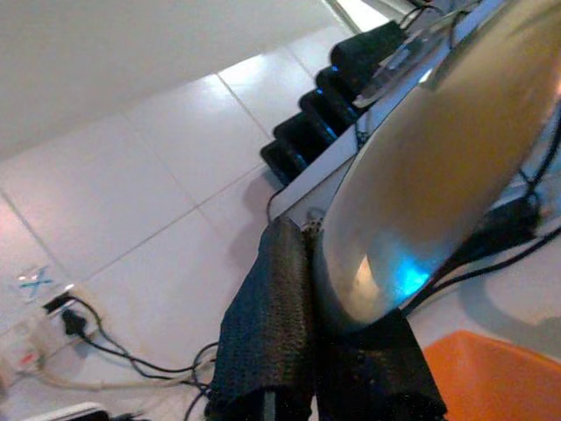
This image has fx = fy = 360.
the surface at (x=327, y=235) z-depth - 2.7in
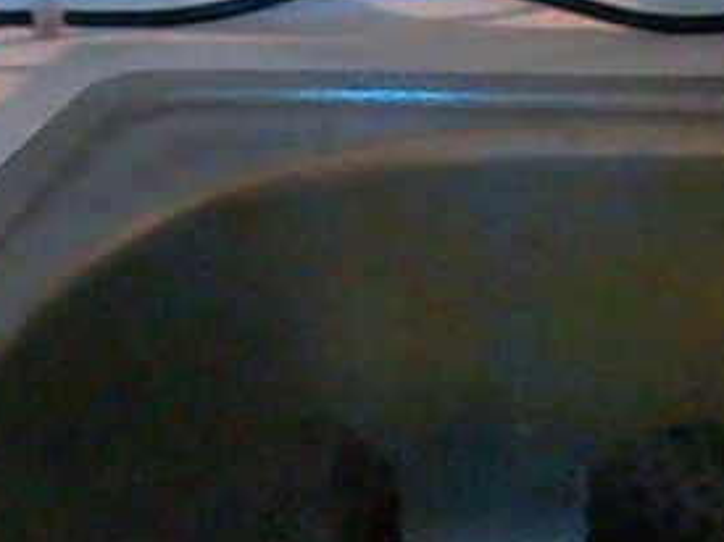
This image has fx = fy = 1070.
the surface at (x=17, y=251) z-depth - 10.1in
